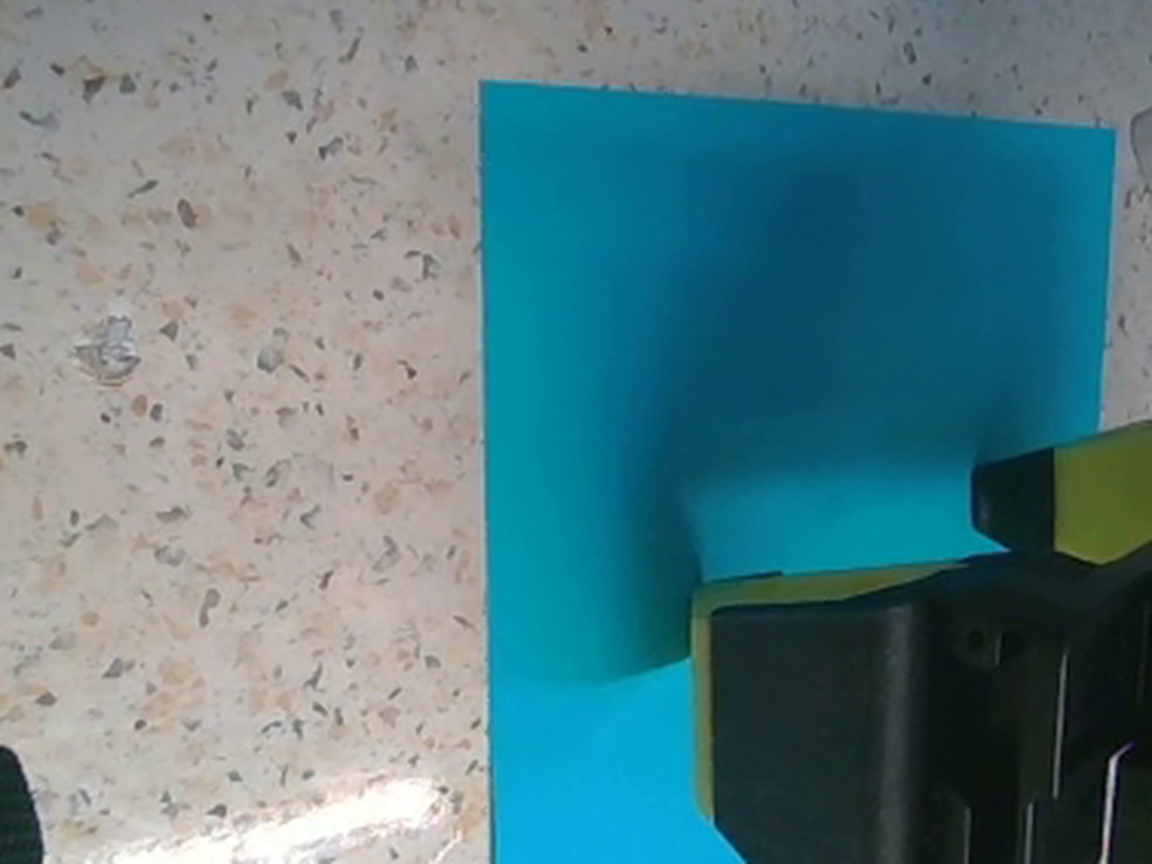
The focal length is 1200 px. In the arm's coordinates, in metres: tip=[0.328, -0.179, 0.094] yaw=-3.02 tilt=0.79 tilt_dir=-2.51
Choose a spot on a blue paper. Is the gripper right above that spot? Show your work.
Blue paper: at (776, 314)
Going straight down, the gripper lands at: (186, 575)
Gap right in the picture ≈ 0.114 m
Gap up in the picture ≈ 0.028 m
Picture right, in the arm's axes = (cos(yaw), sin(yaw)) = (cos(-3.02), sin(-3.02)) = (-0.993, -0.121)
Picture up, in the arm's axes = (-sin(yaw), cos(yaw)) = (0.121, -0.993)
Move = gap right * picture right + gap up * picture up = 0.114 * (-0.993, -0.121) + 0.028 * (0.121, -0.993) = (-0.110, -0.042) m
Goal = tip + move = (0.328, -0.179) + (-0.110, -0.042) = (0.218, -0.221) m
Distance to move = sqrt((-0.110)^2 + (-0.042)^2) = 0.118 m
Lined up (within 0.02 m)? 0.118 >= 0.02, so no
